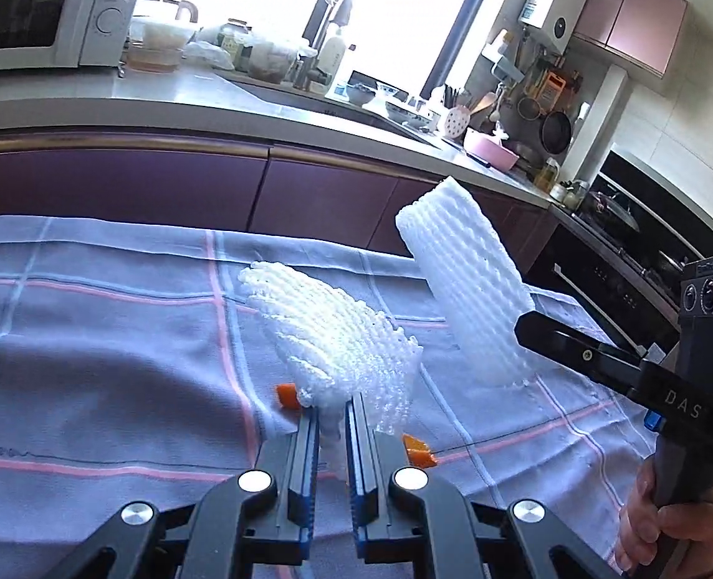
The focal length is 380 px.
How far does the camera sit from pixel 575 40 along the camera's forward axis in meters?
1.517

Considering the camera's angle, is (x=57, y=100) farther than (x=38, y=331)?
Yes

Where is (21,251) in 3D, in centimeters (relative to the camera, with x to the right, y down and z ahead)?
(-26.8, -3.5, 22.1)

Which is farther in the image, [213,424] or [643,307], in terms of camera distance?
[643,307]

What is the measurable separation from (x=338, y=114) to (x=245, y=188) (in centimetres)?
67.2

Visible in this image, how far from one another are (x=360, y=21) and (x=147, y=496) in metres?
1.528

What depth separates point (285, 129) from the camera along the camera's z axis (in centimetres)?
59.0

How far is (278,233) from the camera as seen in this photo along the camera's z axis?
71.7cm

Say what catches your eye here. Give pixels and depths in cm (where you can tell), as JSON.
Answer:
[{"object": "stove", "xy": [621, 251], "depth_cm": 136.7}, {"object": "kitchen counter", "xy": [176, 93]}, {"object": "microwave", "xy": [14, 6]}, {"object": "checked cloth", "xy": [76, 380], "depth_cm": 17.0}]

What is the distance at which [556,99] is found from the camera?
173.2cm

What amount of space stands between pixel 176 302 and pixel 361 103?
1186 mm

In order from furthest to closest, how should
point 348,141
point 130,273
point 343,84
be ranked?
point 343,84 > point 348,141 > point 130,273

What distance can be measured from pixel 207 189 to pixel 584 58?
2218 mm

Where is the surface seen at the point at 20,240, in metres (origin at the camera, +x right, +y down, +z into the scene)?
(-0.279, -0.047, 0.228)

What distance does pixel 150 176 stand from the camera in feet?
1.598

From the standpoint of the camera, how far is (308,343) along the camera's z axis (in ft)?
0.432

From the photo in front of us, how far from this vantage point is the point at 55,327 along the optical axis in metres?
0.189

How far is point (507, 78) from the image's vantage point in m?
1.544
